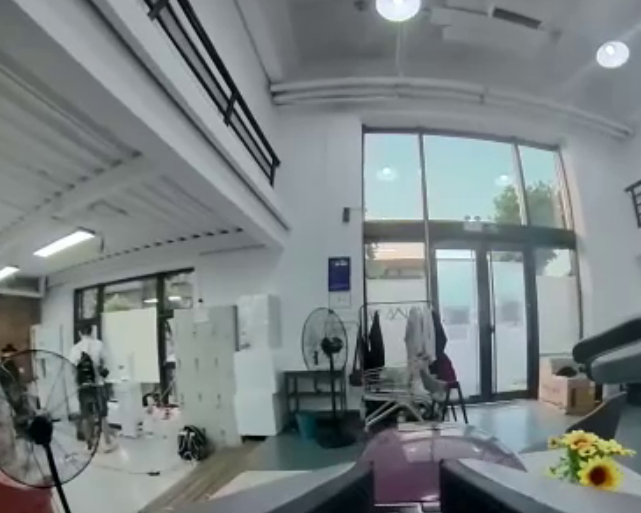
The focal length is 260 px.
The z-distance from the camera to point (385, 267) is 370 cm.
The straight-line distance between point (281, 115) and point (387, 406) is 464 cm.
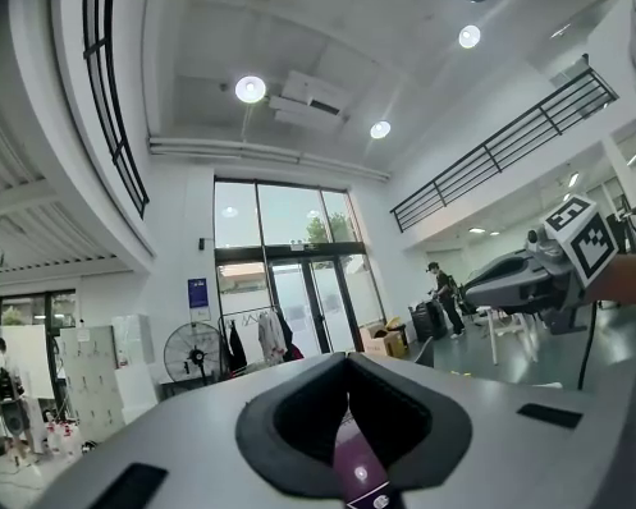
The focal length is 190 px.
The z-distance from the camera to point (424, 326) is 367 cm.
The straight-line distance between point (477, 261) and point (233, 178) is 781 cm.
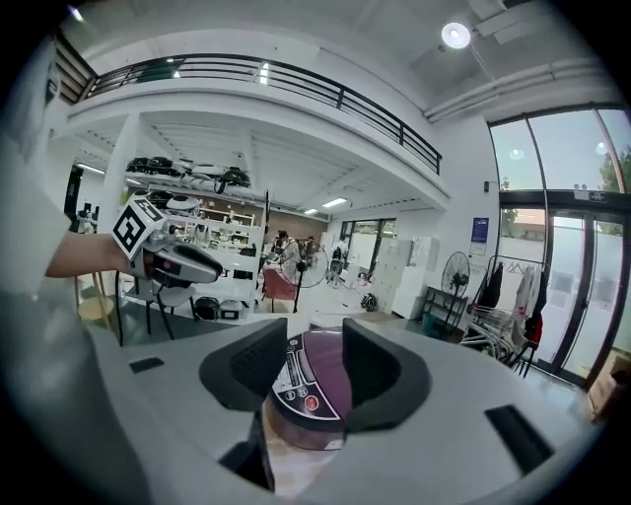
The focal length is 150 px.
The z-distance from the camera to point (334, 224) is 638 cm.
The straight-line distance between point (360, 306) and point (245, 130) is 420 cm.
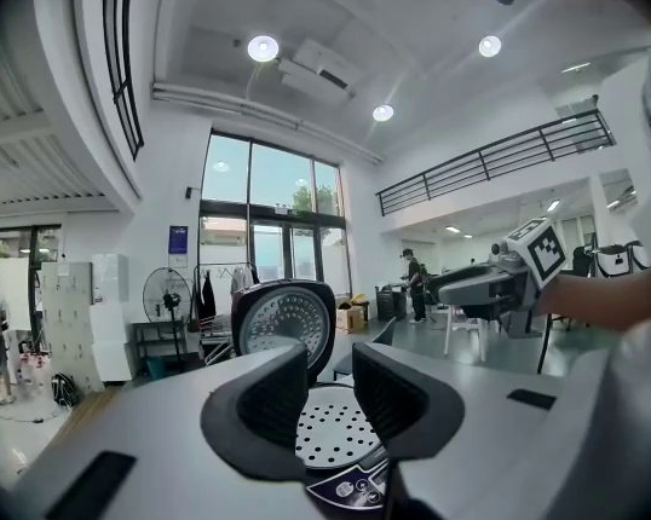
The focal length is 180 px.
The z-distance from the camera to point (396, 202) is 511 cm.
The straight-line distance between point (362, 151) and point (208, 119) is 414 cm.
